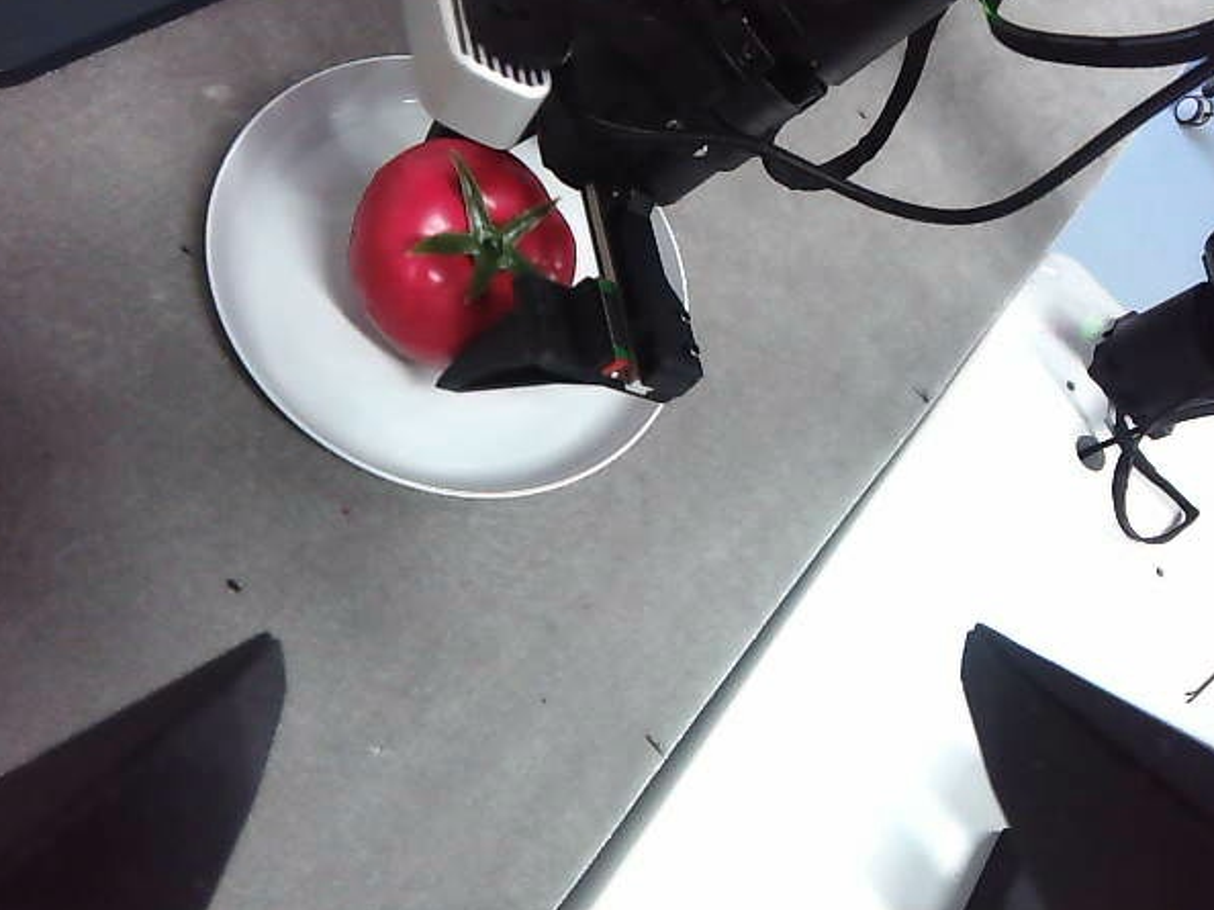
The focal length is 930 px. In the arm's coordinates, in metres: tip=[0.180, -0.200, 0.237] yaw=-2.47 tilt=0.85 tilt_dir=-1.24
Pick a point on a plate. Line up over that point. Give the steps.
Plate: at (295, 174)
Where the gripper would land: (402, 779)
Gap right in the image ≈ -0.064 m
Gap up in the image ≈ 0.214 m
Image right, in the arm's axes = (cos(yaw), sin(yaw)) = (cos(-2.47), sin(-2.47)) = (-0.783, -0.622)
Image up, in the arm's axes = (-sin(yaw), cos(yaw)) = (0.622, -0.783)
Move = gap right × image right + gap up × image up = -0.064 × (-0.783, -0.622) + 0.214 × (0.622, -0.783) = (0.183, -0.128) m
Goal = tip + move = (0.180, -0.200) + (0.183, -0.128) = (0.363, -0.328) m
Distance to move = √(0.183² + (-0.128)²) = 0.223 m
Lined up before the move (within 0.02 m)? 0.223 ≥ 0.02, so no
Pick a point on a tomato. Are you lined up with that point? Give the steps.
Tomato: at (454, 215)
Where the gripper would land: (402, 779)
Gap right in the image ≈ -0.010 m (as if seen from straight overhead; perspective puts the point's pixel right of the landing spot)
Gap up in the image ≈ 0.173 m
Image right, in the arm's axes = (cos(yaw), sin(yaw)) = (cos(-2.47), sin(-2.47)) = (-0.783, -0.622)
Image up, in the arm's axes = (-sin(yaw), cos(yaw)) = (0.622, -0.783)
Move = gap right × image right + gap up × image up = -0.010 × (-0.783, -0.622) + 0.173 × (0.622, -0.783) = (0.115, -0.129) m
Goal = tip + move = (0.180, -0.200) + (0.115, -0.129) = (0.295, -0.329) m
Distance to move = √(0.115² + (-0.129)²) = 0.173 m
Lined up (within 0.02 m)? 0.173 ≥ 0.02, so no
